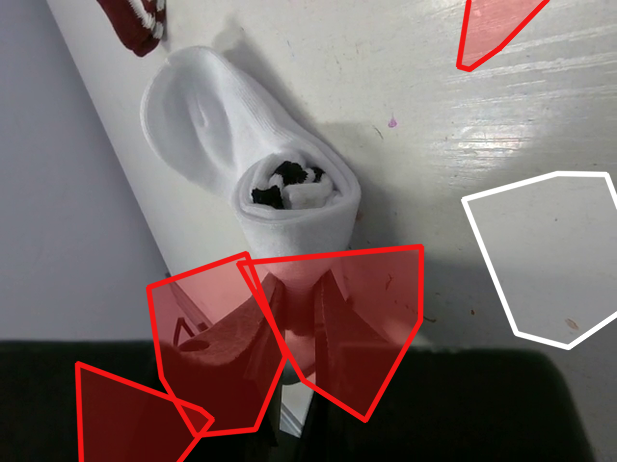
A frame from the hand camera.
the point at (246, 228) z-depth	125 mm
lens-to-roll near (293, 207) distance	122 mm
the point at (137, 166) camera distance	496 mm
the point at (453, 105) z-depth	88 mm
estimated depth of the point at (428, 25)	85 mm
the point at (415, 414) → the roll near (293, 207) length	96 mm
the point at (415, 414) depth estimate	30 mm
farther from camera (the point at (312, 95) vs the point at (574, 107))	The point at (312, 95)
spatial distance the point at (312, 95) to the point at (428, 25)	52 mm
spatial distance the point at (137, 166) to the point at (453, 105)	490 mm
